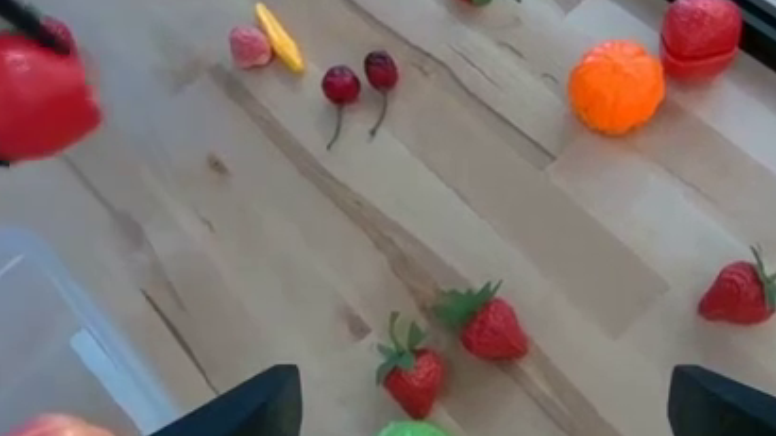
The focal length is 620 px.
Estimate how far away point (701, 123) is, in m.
0.351
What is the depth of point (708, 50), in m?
0.333
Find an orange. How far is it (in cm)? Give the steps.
Position in the image: (616, 87)
Edges: (569, 87), (665, 87)
Apparent size = 665 - 569 = 96 px
True size ≈ 5.2 cm
Distance = focal length × true size / apparent size = 620 × 5.2 / 96 = 33.6 cm
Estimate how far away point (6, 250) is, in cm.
32.3
